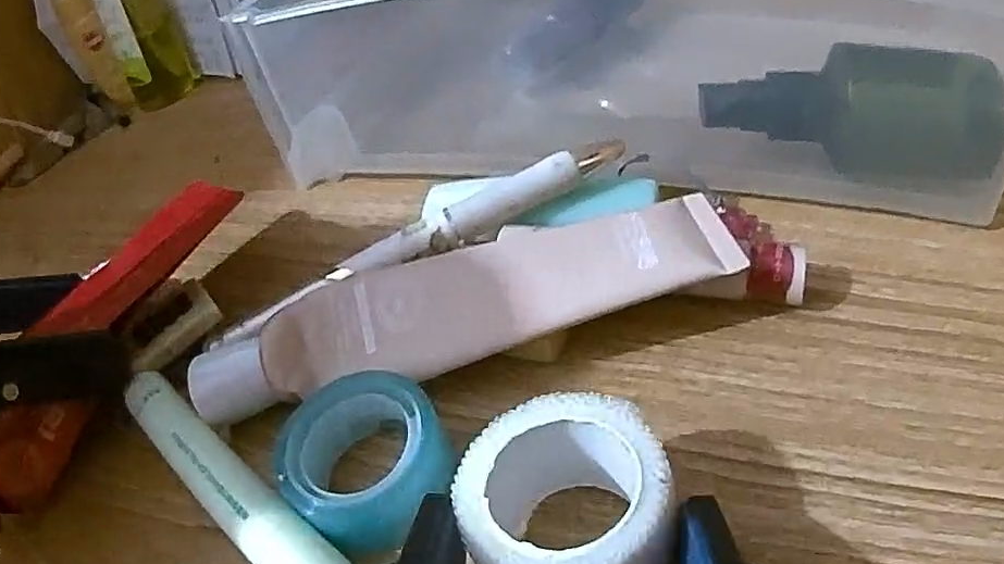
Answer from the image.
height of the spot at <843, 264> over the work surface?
0.0 cm
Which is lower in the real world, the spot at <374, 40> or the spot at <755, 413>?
the spot at <755, 413>
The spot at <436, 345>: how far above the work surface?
1.5 cm
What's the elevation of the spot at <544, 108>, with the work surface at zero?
3.1 cm
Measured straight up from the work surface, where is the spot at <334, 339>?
1.8 cm
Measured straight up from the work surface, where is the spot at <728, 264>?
2.1 cm
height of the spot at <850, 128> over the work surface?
3.0 cm
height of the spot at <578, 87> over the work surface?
3.8 cm
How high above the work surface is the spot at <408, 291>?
2.0 cm
